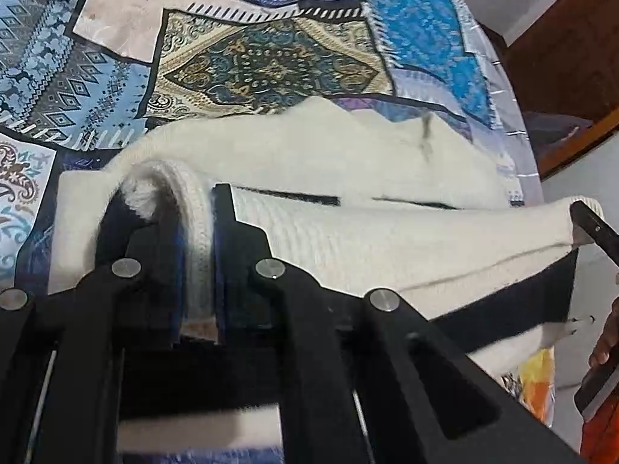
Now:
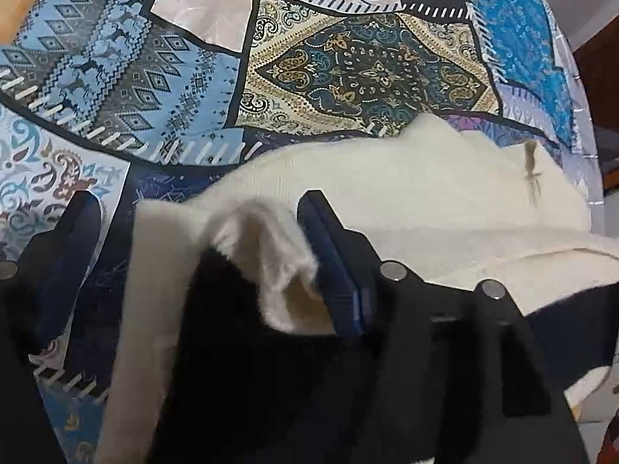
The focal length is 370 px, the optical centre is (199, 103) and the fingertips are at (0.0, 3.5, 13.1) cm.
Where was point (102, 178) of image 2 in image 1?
[34, 163]
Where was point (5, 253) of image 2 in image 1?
out of view
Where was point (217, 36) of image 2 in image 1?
[130, 49]
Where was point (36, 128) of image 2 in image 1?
out of view
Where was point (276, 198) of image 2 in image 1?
[164, 159]
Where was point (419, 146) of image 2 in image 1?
[303, 120]
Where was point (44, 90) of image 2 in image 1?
out of view
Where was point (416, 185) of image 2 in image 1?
[294, 149]
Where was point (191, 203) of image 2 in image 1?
[99, 168]
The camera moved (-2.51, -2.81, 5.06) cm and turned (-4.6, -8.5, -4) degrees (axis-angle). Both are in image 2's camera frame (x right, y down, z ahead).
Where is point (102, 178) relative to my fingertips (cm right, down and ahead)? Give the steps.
In image 1: (34, 163)
Lens distortion: noticeable, but triangulation still works here
Corrected for the turn = (34, 163) rotated by (4.6, 8.5, 4) degrees = (95, 121)
Shift in y = 121 - 178 = -57 px
Pixels from centre = 121 - 103 = 18 px
Depth = (focal length * move down - pixels from centre * move ahead) / shift = (370 * (-2.81) - 18 * 5.06) / (-57) = (-1039.7 - 91.08) / (-57) = -1130.78 / (-57) = 19.8 cm
Right of the camera: about -5.4 cm
Down from the camera: about 4.2 cm
From the fingertips = (right, down, depth) - fingertips = (-5.4, 4.2, 19.8) - (0.0, 3.5, 13.1) = (-5.4, 0.7, 6.7) cm
Would the fingertips close on that exact spot? no
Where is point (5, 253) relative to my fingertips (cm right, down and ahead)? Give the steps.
In image 1: out of view, so can't triangulate
Depth by eye: about 16.6 cm
Right of the camera: about -10.4 cm
Down from the camera: about 8.0 cm
From the fingertips = (right, down, depth) - fingertips = (-10.4, 8.0, 16.6) - (0.0, 3.5, 13.1) = (-10.4, 4.5, 3.5) cm
Would the fingertips close on that exact spot? no
